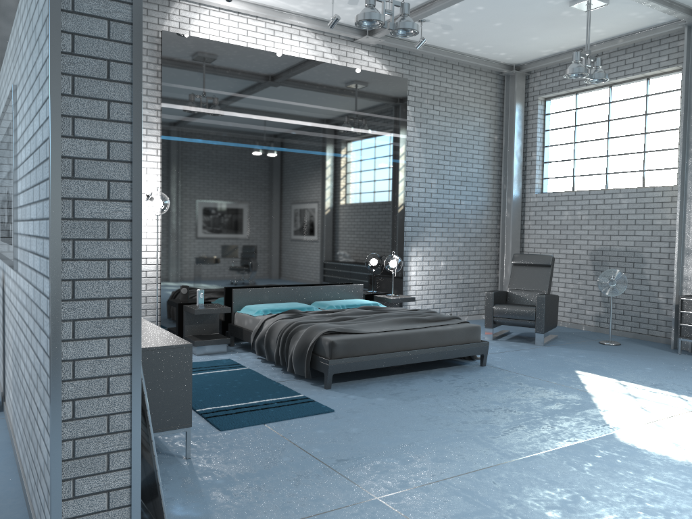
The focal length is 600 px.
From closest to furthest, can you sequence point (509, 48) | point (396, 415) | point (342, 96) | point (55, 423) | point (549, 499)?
point (55, 423)
point (549, 499)
point (396, 415)
point (342, 96)
point (509, 48)

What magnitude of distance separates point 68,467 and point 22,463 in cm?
127

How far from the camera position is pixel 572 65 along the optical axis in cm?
661

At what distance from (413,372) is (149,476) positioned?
352 centimetres

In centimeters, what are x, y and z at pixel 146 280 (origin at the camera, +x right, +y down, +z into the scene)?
(-223, 24, 669)

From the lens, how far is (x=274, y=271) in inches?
290

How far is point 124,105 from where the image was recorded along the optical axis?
2.19 metres

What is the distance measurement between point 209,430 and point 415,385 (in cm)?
200

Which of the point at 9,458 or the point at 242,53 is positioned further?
the point at 242,53

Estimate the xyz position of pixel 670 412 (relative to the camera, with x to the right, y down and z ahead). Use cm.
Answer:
(251, 118, 463)

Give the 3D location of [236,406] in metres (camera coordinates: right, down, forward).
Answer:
(-0.82, 1.11, 4.53)

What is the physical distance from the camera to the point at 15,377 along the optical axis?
354 cm

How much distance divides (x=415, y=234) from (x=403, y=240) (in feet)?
1.25

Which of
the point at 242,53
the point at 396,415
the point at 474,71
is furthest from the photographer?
the point at 474,71

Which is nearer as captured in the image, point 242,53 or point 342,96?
point 242,53

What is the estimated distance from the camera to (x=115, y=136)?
2.18 meters

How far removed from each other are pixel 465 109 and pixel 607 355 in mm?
4264

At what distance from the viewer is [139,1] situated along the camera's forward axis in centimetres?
220

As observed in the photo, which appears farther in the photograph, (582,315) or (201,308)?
(582,315)

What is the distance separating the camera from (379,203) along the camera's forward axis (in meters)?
8.19

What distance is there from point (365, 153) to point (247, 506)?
5.78m

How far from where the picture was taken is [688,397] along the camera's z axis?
16.7 ft

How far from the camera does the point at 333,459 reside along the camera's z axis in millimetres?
3541
